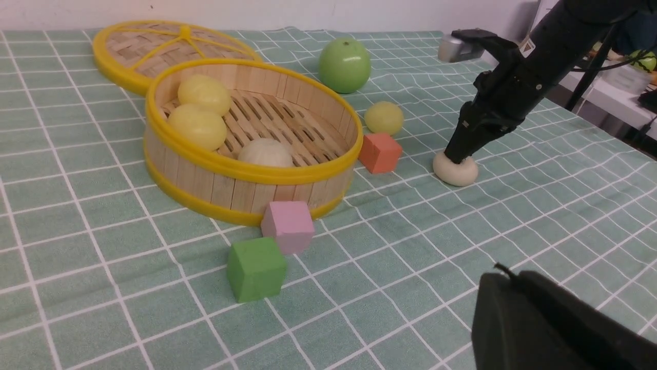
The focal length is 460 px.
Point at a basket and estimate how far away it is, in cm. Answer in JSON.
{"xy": [288, 109], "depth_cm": 56.0}
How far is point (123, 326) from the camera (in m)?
0.317
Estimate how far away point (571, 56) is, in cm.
44.2
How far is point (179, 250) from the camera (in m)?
0.381
